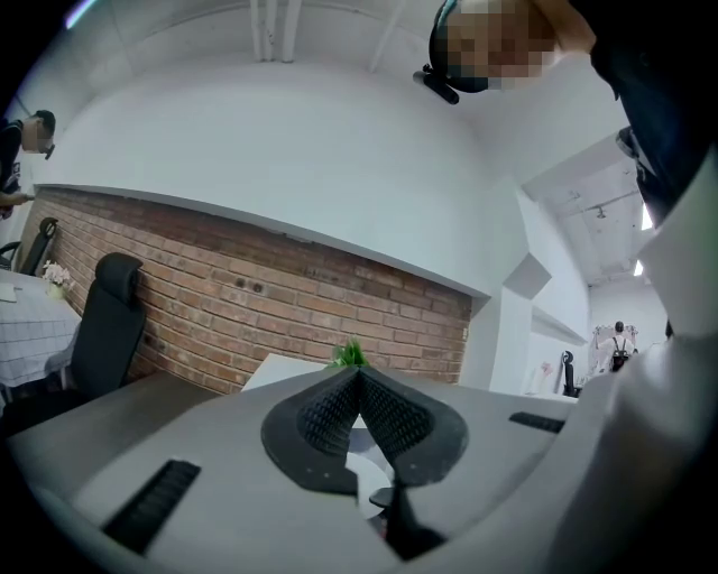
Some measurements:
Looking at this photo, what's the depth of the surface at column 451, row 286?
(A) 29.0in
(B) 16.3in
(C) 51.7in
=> (A)
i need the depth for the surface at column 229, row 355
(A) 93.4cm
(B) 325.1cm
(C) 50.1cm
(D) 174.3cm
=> (C)
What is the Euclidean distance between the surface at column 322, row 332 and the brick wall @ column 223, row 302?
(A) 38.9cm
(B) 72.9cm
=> (A)
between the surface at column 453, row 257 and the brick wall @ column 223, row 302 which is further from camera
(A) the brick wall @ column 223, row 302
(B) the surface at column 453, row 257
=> (B)
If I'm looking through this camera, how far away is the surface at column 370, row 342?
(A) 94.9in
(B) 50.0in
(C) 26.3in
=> (C)
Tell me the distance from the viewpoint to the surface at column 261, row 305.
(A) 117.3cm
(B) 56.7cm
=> (B)
